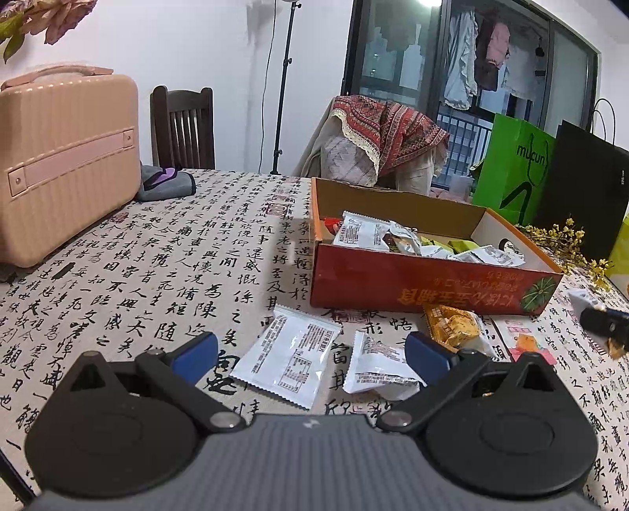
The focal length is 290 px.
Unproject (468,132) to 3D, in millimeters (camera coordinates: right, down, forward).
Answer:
(2067, -1713, 3232)

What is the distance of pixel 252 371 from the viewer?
0.685ft

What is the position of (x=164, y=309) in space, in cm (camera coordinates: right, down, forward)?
(-14.1, 4.6, 25.4)

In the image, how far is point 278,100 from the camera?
1562 mm

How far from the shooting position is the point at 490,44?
173.0cm

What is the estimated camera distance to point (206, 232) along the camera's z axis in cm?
40.0

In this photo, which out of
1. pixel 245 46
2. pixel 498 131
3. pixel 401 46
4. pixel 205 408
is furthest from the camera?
pixel 401 46

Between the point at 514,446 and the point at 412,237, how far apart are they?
34.1 cm

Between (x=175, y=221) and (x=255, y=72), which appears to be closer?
(x=175, y=221)

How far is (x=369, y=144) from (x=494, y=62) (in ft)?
6.774

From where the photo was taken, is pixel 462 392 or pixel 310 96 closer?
pixel 462 392

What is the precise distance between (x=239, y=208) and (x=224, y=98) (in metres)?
1.095

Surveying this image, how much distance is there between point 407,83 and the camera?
1778mm

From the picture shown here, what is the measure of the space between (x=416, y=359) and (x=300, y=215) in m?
0.398

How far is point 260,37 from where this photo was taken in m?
1.382

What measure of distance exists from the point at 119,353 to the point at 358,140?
1.117 metres

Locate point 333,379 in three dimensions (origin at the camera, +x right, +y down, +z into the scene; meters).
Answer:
(0.017, 0.091, 0.217)

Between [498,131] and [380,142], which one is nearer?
[498,131]

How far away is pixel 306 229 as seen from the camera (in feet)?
1.458

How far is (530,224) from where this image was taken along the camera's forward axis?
0.619 meters

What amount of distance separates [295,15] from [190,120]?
42.79 inches

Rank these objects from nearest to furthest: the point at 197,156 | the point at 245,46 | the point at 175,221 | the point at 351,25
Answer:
the point at 175,221 → the point at 197,156 → the point at 245,46 → the point at 351,25

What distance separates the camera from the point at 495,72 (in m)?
2.219
